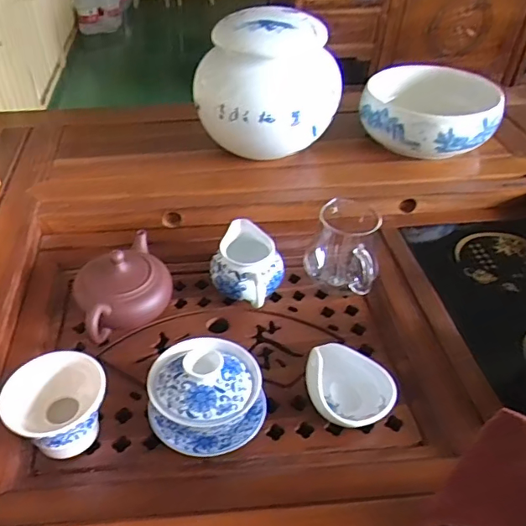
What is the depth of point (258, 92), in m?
0.581
